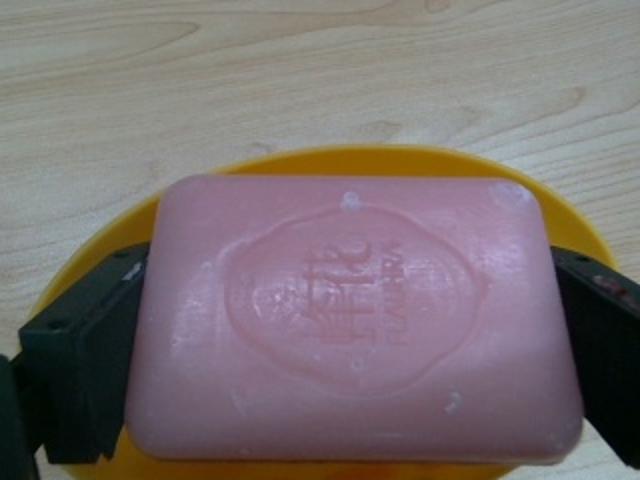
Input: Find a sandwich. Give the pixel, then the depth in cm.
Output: I can't answer that: there isn't a sandwich in the photo.
Input: pink soap bar visible? Write 1 for yes and 0 for no.
Output: 1
Input: Which has the larger distance to the camera, the spot at (199, 151) or the spot at (279, 277)?
Output: The spot at (199, 151)
Input: Roughly how far is the spot at (517, 67) from the spot at (621, 203) in the actual scene?
Output: 7.0 cm
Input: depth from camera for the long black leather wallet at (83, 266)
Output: I can't tell, because I don't see any long black leather wallet.
